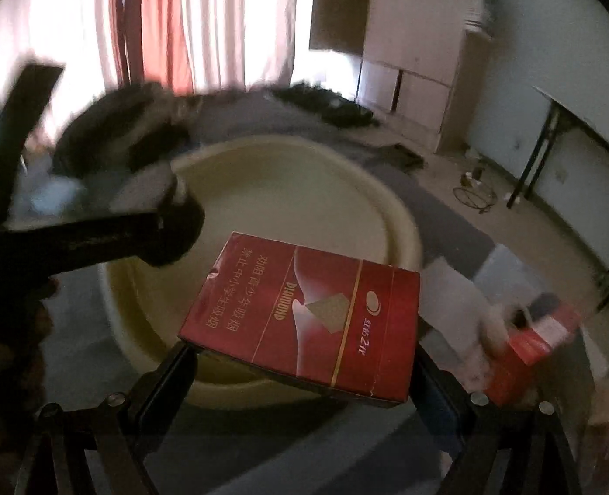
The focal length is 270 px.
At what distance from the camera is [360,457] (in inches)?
6.33

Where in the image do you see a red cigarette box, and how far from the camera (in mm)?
[306,315], 97 mm

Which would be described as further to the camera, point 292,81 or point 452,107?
point 292,81

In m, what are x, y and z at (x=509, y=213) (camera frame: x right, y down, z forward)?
(1.222, -0.230, 1.277)

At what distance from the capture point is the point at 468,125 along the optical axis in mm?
1577

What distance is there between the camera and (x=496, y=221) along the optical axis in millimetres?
1196

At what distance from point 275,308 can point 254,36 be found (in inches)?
85.33

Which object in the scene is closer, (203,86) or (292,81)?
(203,86)

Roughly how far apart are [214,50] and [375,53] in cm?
109.9

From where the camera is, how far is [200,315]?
0.095 meters

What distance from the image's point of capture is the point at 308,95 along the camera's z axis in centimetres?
172.4

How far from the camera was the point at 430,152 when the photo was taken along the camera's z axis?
1.594 metres

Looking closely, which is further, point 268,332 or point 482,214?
point 482,214

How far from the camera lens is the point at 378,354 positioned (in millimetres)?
88

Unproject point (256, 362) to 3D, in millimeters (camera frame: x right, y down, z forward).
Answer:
(-16, 39, 85)

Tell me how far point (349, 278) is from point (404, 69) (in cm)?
187.4

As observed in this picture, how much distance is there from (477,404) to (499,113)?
2.048 m

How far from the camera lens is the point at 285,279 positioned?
0.106m
